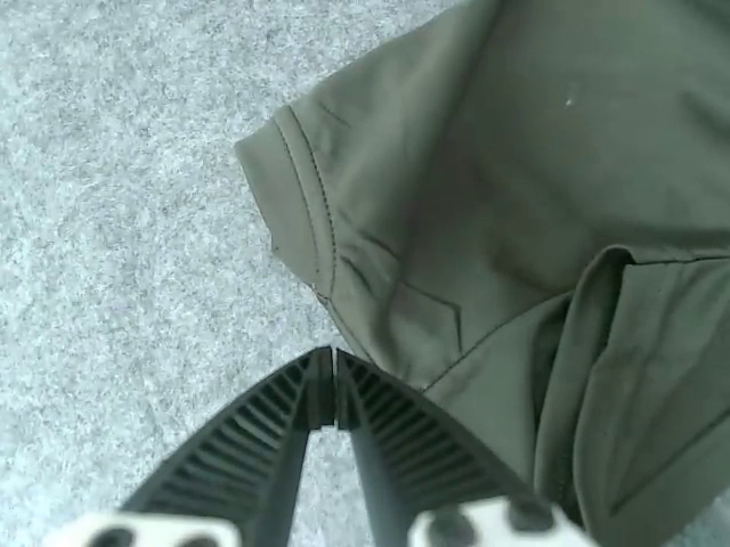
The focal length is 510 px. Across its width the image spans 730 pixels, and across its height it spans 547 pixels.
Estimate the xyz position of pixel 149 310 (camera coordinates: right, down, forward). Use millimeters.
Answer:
(-93, 16, 226)

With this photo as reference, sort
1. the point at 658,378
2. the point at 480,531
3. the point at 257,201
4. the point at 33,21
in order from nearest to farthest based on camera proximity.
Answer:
the point at 480,531
the point at 658,378
the point at 257,201
the point at 33,21

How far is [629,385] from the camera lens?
0.175 m

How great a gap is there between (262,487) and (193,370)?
150mm

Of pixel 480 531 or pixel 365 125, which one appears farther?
pixel 365 125

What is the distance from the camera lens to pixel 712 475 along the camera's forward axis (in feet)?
0.593

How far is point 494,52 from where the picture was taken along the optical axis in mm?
191

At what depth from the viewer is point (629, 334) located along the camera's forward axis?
0.175 metres

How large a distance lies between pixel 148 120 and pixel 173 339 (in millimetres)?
99

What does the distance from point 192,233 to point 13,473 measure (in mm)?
142

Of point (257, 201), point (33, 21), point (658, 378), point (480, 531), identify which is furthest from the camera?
point (33, 21)

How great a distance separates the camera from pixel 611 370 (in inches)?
6.88

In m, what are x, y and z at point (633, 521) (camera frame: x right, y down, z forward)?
(0.094, 0.085, 0.179)

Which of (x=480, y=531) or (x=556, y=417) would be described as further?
(x=556, y=417)

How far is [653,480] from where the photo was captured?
178 mm

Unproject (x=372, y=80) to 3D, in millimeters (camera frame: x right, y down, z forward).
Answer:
(4, -72, 190)

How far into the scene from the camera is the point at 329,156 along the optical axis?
192 mm

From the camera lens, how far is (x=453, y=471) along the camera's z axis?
0.289ft

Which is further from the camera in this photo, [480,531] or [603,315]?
[603,315]

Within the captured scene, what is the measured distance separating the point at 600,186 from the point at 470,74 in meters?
0.061

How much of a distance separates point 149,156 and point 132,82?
0.036 m

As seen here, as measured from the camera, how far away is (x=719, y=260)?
0.175 m

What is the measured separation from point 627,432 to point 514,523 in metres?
0.123
